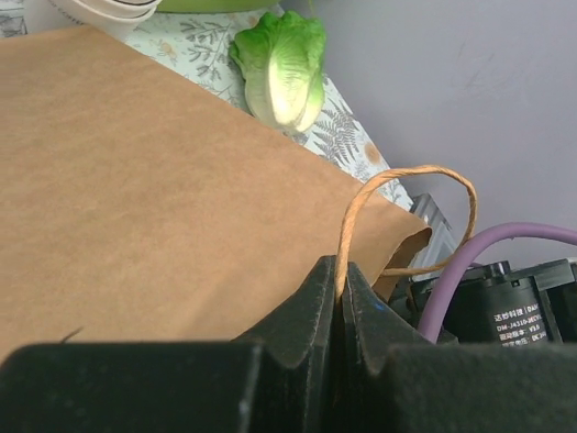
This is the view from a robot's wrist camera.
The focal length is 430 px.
How far must the arm move sideways so the gripper is aligned with the cup at (52, 9)? Tell me briefly.
Roughly 0.209 meters to the left for the cup at (52, 9).
Along the gripper's forward direction, how far do the fingertips have left to the cup at (52, 9)? Tell me briefly.
The cup at (52, 9): 0.227 meters.
Give the lateral move that would center the gripper on the bag at (162, 218). Reply in plain English.
0.085 meters to the left to line up with the bag at (162, 218).
How far forward is the bag at (162, 218), measured from the fingertips along where the gripper points? Tell me briefly.
Looks like 0.048 meters.
